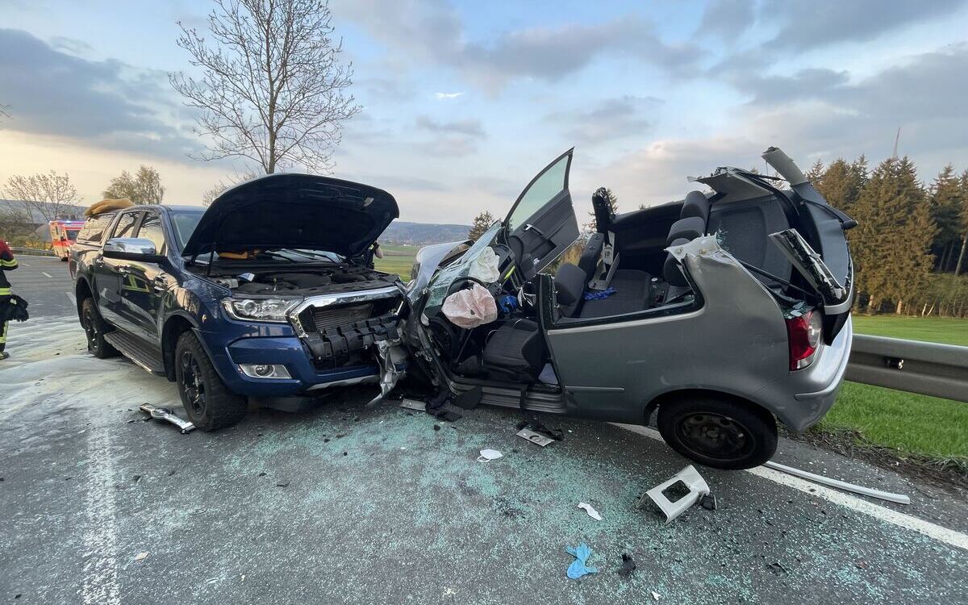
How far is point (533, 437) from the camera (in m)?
3.06
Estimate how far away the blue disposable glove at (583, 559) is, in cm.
190.3
